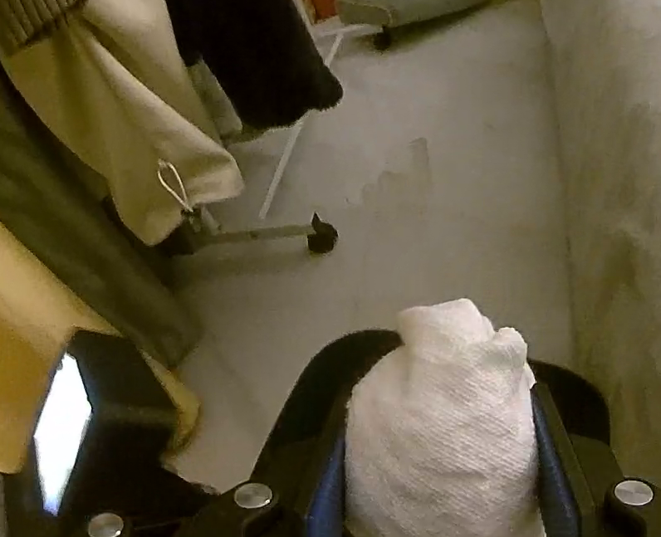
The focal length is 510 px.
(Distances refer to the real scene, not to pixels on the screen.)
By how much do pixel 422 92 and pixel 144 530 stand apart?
104.3cm

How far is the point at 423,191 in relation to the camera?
82.7cm

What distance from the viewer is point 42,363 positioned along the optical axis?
1.691 feet

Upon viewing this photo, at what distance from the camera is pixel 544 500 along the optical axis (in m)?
0.081

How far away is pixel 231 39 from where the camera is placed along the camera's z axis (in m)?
0.500

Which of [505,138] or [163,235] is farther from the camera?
[505,138]

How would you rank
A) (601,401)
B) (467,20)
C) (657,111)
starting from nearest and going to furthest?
(657,111) → (601,401) → (467,20)

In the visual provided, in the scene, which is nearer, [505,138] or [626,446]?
[626,446]

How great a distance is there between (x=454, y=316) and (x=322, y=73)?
1.649ft

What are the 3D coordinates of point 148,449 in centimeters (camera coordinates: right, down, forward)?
(-5.6, 5.2, 13.7)

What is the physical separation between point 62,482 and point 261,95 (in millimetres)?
498

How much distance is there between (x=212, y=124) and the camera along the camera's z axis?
1.810ft

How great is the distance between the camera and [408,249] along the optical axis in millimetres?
763

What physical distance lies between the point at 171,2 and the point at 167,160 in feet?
0.538

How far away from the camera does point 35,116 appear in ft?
1.668

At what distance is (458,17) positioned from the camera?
46.07 inches

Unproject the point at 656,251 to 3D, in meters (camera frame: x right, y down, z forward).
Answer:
(0.140, -0.007, 0.189)
